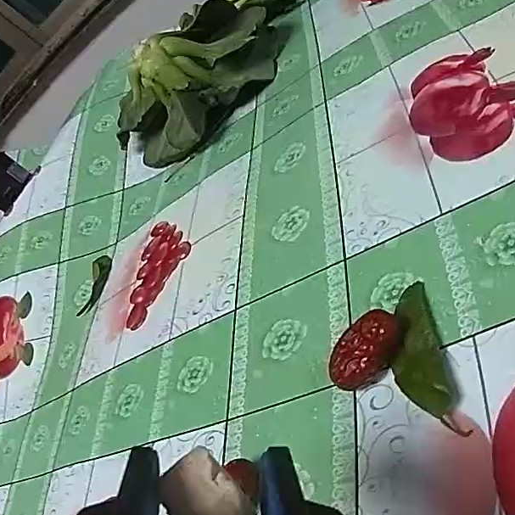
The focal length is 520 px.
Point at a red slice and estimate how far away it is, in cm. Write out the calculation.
Pixel: (360, 358)
Edge pixels: (338, 386), (392, 314)
Size in the image = sqrt((392 - 338)^2 + (386 - 314)^2) = 90 px
Actual size: about 3.1 cm
Depth = focal length * actual size / size in the image = 520 * 3.1 / 90 = 17.9 cm
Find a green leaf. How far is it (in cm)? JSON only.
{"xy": [421, 361], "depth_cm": 15.9}
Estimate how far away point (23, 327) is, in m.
0.424
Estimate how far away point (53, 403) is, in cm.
35.2
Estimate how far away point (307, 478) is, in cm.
17.5
